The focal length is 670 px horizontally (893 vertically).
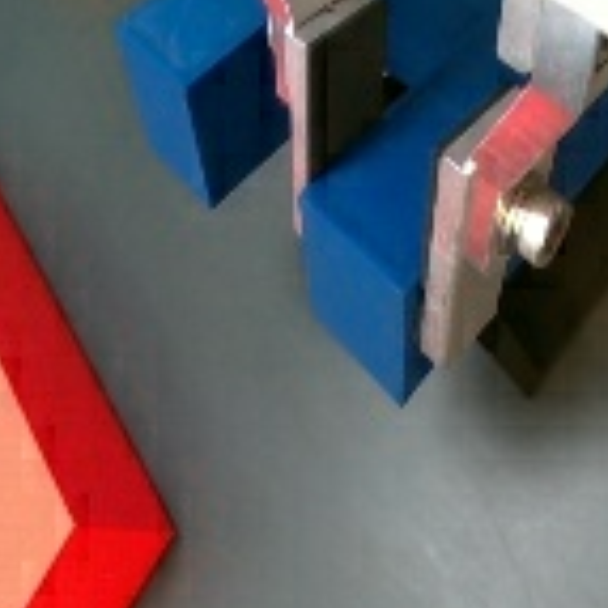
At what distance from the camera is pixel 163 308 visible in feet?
0.937

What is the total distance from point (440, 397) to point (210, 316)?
10.1 centimetres

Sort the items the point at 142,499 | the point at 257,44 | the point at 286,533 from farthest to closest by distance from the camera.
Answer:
the point at 142,499, the point at 286,533, the point at 257,44

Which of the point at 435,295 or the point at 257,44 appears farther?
the point at 257,44

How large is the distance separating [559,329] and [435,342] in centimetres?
7.4

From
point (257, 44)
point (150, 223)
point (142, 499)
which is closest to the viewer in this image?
point (257, 44)

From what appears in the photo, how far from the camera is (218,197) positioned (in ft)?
0.673

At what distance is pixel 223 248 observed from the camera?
276 mm

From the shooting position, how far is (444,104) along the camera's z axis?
17.0 centimetres

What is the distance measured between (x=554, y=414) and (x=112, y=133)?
0.735 feet

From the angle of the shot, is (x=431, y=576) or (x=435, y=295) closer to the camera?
(x=435, y=295)

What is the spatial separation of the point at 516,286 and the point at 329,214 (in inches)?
3.19

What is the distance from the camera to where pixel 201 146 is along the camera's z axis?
19.4cm

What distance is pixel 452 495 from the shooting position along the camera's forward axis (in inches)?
8.19

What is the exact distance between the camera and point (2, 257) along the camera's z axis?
1.010 feet

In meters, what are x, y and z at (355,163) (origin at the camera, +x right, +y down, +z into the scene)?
(0.012, -0.025, 0.161)

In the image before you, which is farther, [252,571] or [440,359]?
[252,571]

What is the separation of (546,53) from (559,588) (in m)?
0.126

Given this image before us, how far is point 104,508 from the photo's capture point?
23.2 centimetres

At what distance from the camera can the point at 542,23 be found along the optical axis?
10.7cm

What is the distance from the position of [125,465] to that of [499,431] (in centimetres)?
14.5

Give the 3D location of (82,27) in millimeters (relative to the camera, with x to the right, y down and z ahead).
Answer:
(-109, -102, 350)

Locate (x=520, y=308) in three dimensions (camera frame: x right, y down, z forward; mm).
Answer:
(67, 1, 204)
